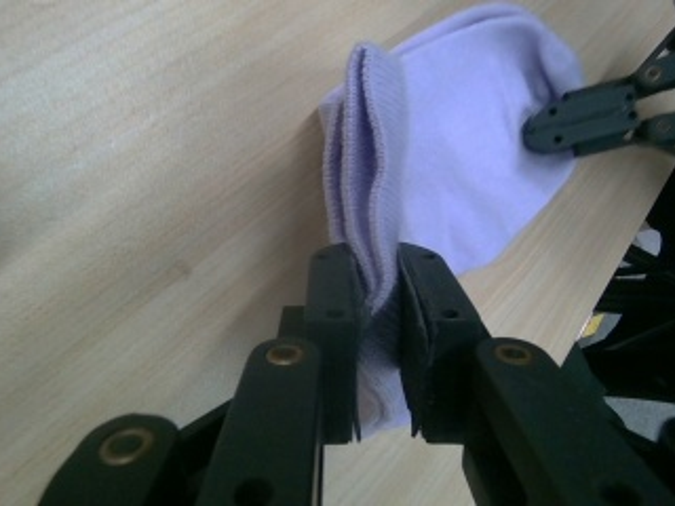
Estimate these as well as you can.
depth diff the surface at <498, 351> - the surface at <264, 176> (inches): -3
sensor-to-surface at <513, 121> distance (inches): 8
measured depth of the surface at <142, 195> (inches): 5
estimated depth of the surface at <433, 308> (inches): 3
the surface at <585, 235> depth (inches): 9
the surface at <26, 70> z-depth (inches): 4
